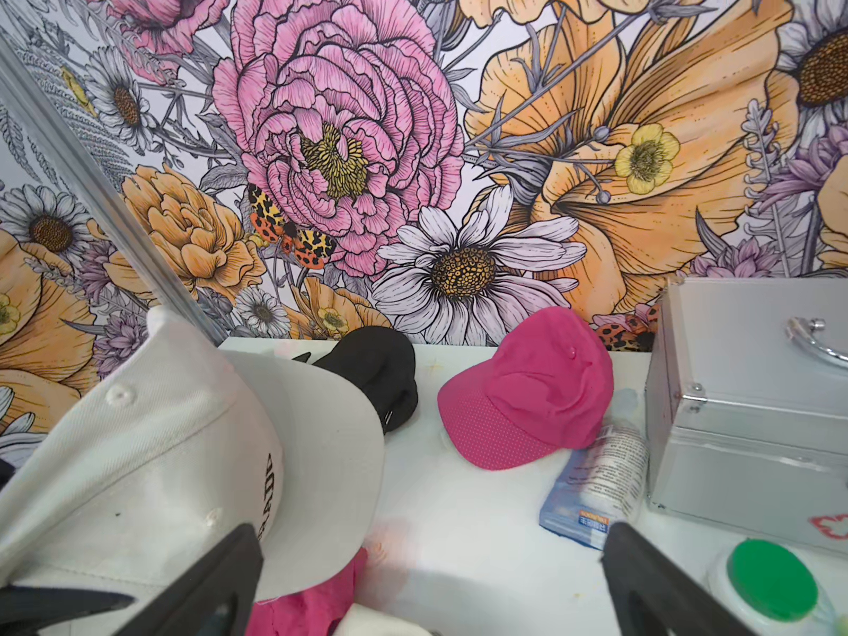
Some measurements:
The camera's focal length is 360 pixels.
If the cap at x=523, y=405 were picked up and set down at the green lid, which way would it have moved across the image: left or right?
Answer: Right.
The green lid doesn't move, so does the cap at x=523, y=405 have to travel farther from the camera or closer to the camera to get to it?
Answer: Closer.
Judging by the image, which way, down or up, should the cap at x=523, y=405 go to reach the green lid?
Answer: Down.
